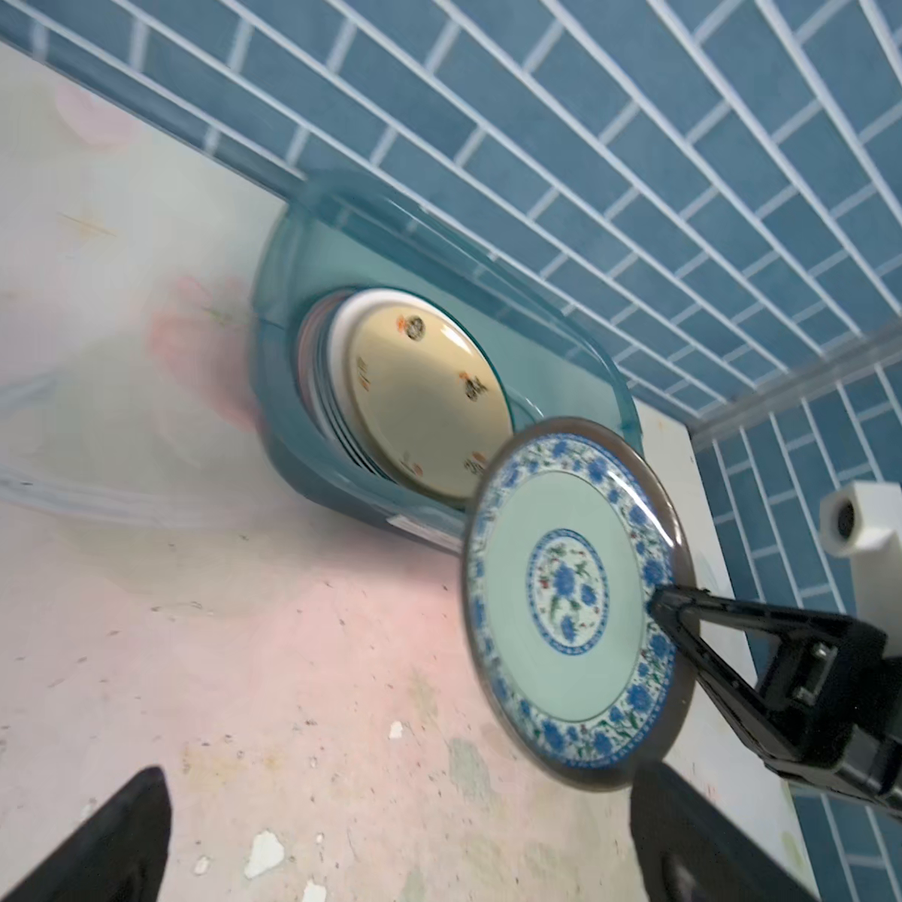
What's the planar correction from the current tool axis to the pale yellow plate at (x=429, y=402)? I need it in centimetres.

2.2 to the right and 3.7 down

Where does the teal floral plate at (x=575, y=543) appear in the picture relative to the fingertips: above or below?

above

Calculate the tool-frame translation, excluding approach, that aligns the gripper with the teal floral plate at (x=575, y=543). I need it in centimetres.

8.6 to the right and 5.0 down

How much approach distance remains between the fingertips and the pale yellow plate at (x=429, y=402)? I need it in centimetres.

31.4

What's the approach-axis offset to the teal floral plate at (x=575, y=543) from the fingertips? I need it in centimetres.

14.8

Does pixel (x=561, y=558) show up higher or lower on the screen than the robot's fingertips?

higher

